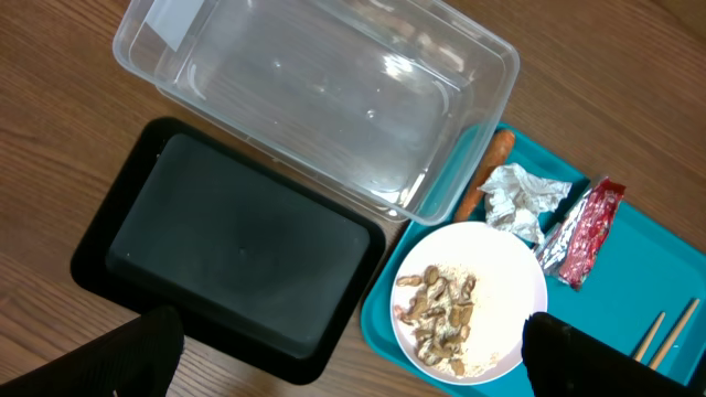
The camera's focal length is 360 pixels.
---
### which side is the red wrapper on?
right

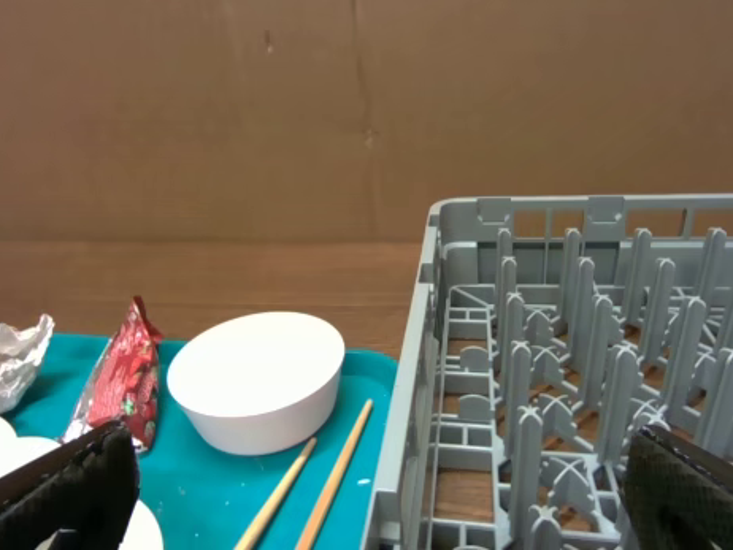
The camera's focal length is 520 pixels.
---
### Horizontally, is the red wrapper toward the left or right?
left

